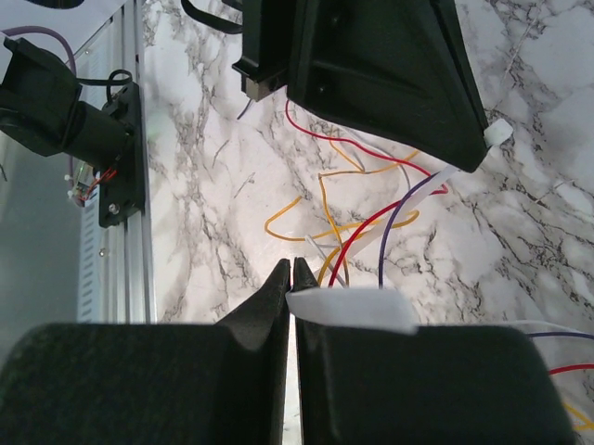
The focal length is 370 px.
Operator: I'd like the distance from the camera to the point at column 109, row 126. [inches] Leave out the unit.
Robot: 16.1
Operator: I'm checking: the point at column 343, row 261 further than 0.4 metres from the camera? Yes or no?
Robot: no
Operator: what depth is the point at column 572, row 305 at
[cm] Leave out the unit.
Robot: 17.9
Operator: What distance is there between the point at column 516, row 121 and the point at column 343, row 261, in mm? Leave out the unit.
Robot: 137
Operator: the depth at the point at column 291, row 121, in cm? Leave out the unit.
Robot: 31.3
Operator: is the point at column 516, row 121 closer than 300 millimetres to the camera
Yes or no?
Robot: yes
